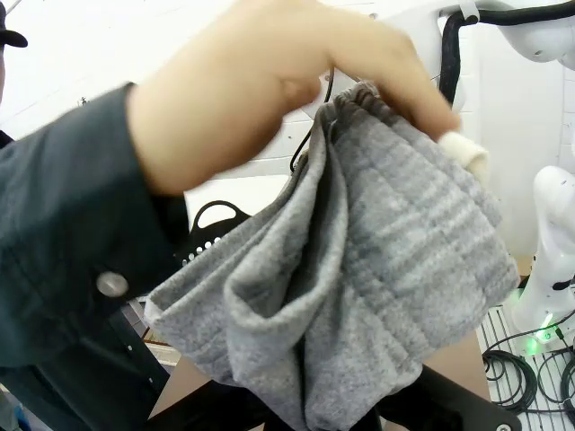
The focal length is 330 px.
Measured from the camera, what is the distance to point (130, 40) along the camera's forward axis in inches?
60.30

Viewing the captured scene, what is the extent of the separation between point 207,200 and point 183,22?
1.017 m

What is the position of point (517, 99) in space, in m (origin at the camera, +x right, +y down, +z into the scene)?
(1.168, -0.610, 1.263)

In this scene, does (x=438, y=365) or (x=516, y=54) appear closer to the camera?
(x=438, y=365)

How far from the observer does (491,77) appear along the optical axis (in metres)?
1.260

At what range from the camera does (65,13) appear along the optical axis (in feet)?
4.810

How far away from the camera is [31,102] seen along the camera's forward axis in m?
1.842

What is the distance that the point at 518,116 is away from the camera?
4.271ft

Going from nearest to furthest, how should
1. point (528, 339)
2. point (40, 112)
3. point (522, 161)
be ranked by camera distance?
point (528, 339)
point (522, 161)
point (40, 112)

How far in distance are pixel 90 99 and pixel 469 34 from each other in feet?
7.327

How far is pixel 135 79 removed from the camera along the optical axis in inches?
64.91

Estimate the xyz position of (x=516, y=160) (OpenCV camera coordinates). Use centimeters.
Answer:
(122.1, -31.8, 140.4)

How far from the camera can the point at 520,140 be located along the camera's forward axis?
1.353 metres

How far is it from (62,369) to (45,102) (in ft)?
7.726

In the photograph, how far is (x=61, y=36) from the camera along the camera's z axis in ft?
5.095

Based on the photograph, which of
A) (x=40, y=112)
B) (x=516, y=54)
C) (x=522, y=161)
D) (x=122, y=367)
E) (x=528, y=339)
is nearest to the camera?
(x=122, y=367)

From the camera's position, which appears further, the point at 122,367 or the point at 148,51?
the point at 148,51

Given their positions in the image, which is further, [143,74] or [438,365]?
[143,74]

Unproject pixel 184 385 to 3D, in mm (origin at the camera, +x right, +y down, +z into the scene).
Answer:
(-193, 313, 538)

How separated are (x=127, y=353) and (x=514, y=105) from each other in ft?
6.010

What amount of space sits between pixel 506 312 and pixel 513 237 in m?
1.206

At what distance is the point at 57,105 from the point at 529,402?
9.265ft

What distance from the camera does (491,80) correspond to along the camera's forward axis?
1.265 meters
